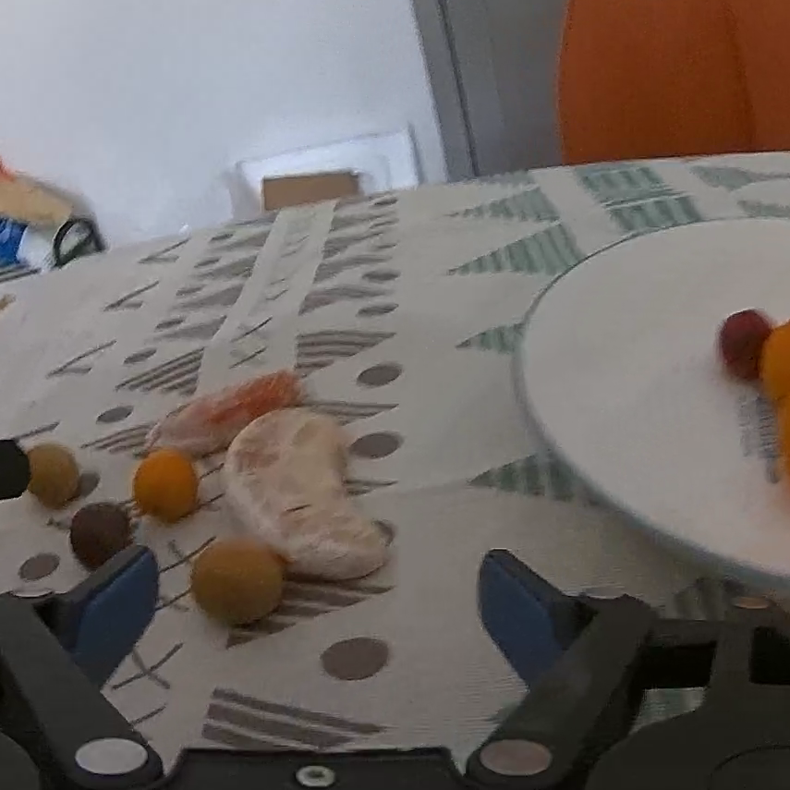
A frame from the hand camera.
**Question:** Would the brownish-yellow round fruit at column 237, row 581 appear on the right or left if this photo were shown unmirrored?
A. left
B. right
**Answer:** A. left

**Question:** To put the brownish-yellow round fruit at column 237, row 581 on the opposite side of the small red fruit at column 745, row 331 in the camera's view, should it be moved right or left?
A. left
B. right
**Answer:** B. right

